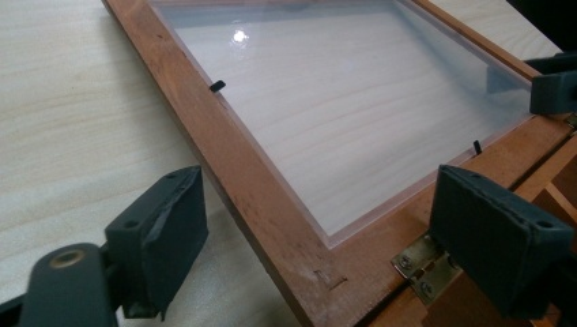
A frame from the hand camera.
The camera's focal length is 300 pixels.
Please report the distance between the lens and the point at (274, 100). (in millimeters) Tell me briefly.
From the lens, the point at (274, 100) is about 174 mm away.
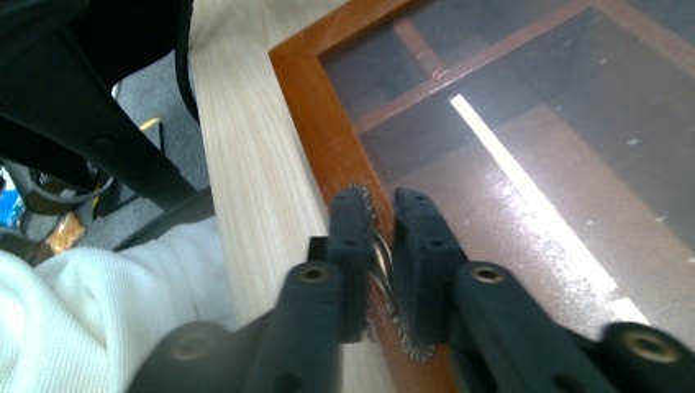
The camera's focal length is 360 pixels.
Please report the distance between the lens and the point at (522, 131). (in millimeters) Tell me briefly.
From the lens, the point at (522, 131) is about 175 mm away.
